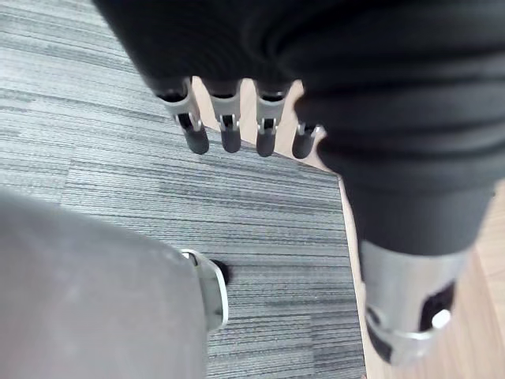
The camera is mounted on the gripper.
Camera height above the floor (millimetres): 480
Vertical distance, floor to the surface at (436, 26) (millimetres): 465
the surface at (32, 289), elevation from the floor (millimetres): 397
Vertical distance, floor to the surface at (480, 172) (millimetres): 456
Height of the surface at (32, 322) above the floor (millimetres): 396
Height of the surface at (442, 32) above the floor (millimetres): 465
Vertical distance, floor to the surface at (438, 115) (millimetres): 458
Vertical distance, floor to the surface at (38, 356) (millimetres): 395
